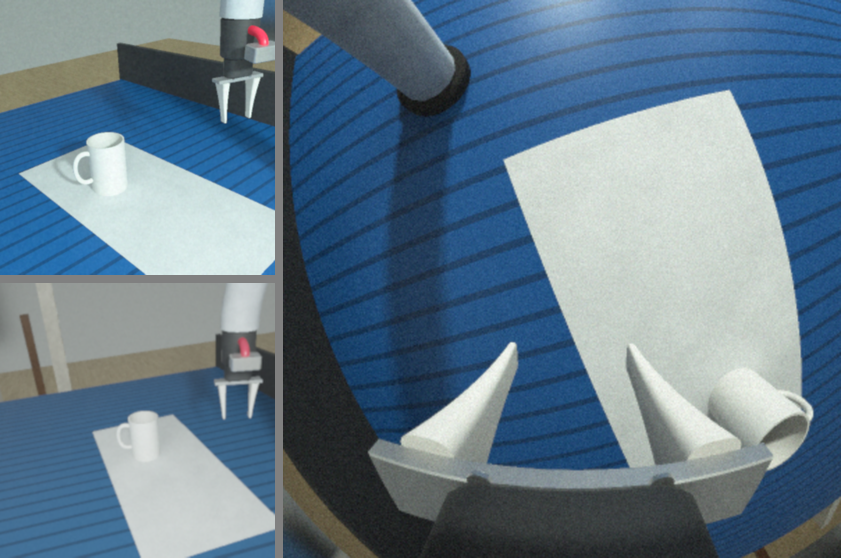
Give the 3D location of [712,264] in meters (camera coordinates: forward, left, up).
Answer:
(0.281, -0.161, 0.014)

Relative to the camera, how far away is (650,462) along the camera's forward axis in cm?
32.7

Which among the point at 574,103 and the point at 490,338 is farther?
the point at 490,338

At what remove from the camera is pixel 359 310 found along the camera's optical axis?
0.309 m

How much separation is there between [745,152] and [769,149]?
39 mm

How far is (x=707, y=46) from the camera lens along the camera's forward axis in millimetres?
237

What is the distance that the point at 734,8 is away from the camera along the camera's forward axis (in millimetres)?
219

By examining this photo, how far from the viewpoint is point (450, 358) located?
0.311 meters

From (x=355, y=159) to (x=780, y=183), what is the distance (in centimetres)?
52.3

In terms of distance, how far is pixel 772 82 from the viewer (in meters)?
0.238

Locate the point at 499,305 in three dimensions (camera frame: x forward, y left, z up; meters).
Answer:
(0.298, 0.065, -0.028)

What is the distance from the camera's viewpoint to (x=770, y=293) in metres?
0.283

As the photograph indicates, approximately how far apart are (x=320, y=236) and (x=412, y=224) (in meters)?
0.164

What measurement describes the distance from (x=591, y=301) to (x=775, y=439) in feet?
0.905

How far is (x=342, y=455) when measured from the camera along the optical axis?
262mm

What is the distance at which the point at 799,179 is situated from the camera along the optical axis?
10.18 inches

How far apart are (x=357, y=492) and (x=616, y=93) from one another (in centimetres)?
59.8

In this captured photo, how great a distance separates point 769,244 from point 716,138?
137 mm

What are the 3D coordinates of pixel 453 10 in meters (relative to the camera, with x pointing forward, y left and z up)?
(0.240, 0.148, 0.342)
